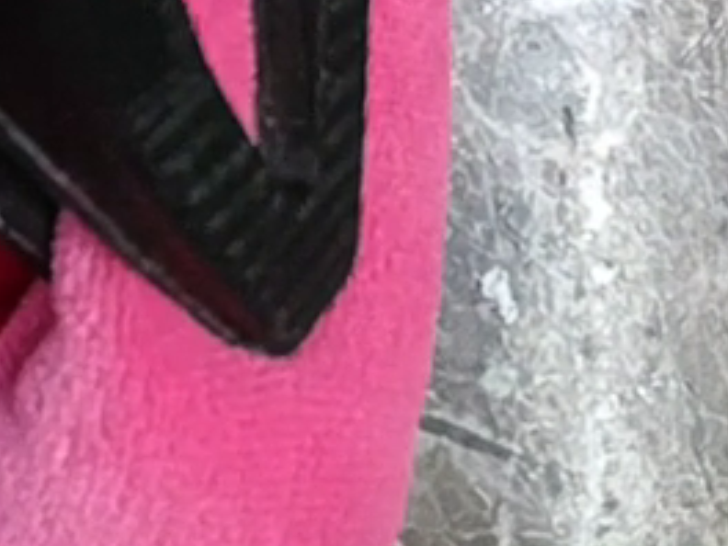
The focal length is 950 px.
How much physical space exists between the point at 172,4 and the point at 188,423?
3.7 cm

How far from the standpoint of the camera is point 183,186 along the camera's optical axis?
64 millimetres

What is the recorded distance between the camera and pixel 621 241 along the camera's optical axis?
0.131 meters

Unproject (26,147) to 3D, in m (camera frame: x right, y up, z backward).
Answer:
(-0.023, 0.008, -0.060)

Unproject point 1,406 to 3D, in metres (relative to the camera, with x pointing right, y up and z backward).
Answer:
(-0.033, -0.013, -0.083)

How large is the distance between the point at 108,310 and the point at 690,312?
0.090 meters

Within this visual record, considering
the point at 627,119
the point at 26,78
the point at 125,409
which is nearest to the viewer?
the point at 26,78

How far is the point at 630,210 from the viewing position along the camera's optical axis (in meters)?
0.131

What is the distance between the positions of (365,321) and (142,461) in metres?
0.025

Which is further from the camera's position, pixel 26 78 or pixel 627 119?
pixel 627 119

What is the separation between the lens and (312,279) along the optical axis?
82mm

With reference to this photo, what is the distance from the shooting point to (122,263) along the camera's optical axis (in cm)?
7.5

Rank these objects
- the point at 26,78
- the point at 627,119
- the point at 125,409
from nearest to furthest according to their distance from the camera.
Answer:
the point at 26,78
the point at 125,409
the point at 627,119

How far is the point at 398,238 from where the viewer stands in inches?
3.68

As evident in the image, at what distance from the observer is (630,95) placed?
0.426ft

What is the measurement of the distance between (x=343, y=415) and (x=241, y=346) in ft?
0.042

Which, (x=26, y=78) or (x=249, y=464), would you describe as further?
(x=249, y=464)

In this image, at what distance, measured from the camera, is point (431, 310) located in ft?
0.325

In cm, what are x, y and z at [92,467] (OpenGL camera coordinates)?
(-2.2, -1.7, -7.7)

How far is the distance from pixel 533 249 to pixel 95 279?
0.070 meters

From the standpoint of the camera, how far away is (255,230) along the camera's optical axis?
7.3cm
